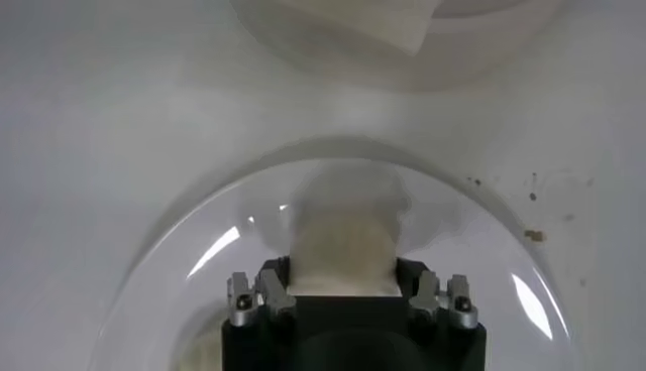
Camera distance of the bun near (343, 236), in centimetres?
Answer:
22.9 centimetres
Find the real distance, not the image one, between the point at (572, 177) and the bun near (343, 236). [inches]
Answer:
7.3 inches
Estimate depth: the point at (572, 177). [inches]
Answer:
10.1 inches
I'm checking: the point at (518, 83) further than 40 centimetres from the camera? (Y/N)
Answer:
N
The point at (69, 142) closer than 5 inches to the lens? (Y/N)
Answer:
N
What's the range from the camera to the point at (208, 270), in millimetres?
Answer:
230 millimetres
